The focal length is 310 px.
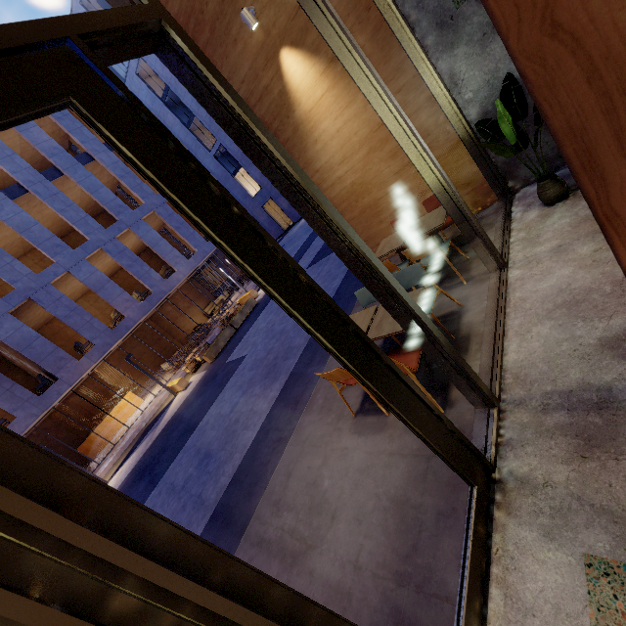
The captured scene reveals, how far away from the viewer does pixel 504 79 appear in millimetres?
3852

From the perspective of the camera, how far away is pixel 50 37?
49.1 inches

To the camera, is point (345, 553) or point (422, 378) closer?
point (345, 553)

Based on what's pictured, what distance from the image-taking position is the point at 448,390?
3.27 metres

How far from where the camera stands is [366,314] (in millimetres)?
4066

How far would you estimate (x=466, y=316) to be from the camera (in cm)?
388

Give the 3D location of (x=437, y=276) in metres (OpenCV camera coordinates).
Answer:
(1.99, -0.59, 5.00)

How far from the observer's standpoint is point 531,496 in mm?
2145

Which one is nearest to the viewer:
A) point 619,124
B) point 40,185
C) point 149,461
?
point 619,124

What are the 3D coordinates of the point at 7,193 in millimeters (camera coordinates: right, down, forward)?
(-14786, -5796, 15141)

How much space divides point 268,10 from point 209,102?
4.48m

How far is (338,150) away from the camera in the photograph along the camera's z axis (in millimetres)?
5812

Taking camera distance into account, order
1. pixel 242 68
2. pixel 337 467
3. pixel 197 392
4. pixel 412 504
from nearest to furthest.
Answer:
pixel 412 504 < pixel 337 467 < pixel 242 68 < pixel 197 392

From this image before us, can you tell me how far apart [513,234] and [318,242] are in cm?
1307

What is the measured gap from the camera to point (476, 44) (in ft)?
13.5

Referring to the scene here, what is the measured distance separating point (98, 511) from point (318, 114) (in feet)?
20.3

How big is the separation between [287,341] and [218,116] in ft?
25.0

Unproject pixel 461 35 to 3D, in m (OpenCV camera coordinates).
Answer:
(1.94, -3.63, 4.10)

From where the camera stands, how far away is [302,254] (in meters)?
17.6

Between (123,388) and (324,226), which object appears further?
(123,388)

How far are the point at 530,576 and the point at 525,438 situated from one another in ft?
2.91

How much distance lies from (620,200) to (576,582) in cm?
203
